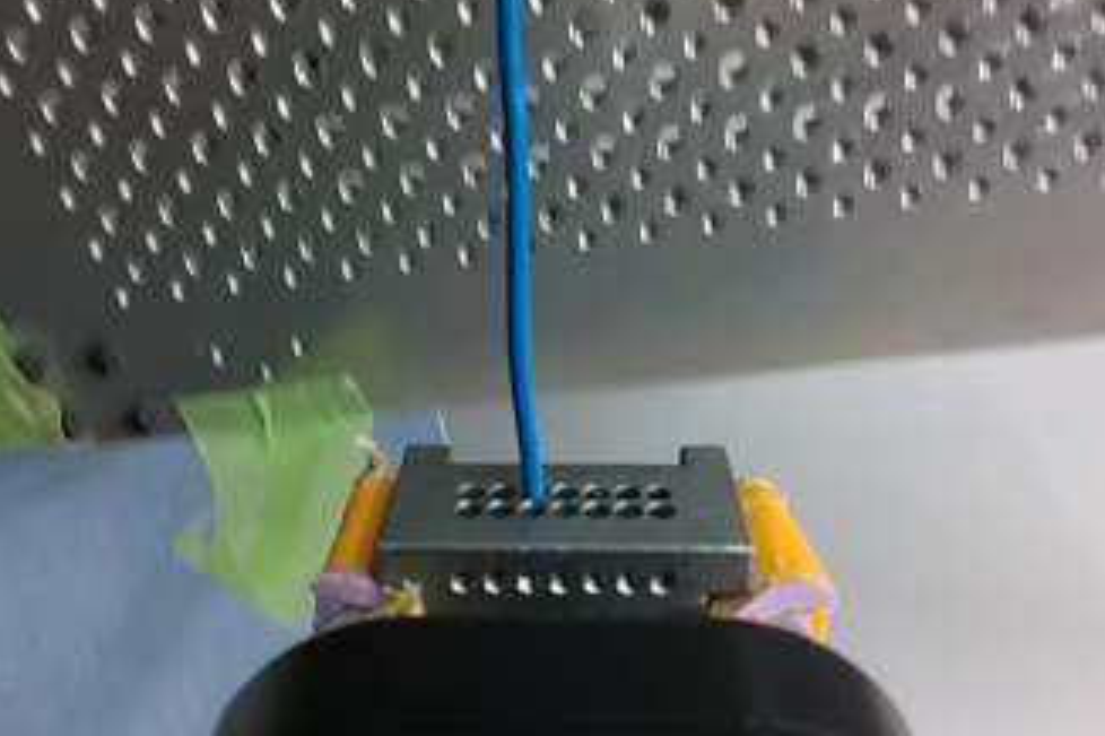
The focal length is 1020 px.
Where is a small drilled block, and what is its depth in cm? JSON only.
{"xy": [632, 544], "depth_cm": 11.2}
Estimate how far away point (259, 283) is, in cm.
34.6
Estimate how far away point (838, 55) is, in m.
0.287
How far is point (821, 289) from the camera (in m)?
0.339
